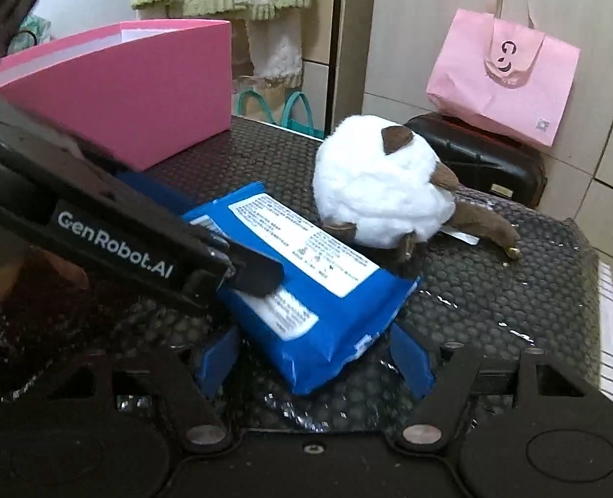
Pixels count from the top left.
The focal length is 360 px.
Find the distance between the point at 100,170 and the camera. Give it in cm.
~12cm.
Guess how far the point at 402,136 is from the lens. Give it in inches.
~7in.
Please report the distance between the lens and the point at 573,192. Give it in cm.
~77cm.
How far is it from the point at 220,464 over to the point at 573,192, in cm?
~103cm.
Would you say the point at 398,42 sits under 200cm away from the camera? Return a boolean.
True
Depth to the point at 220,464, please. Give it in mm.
~49mm.
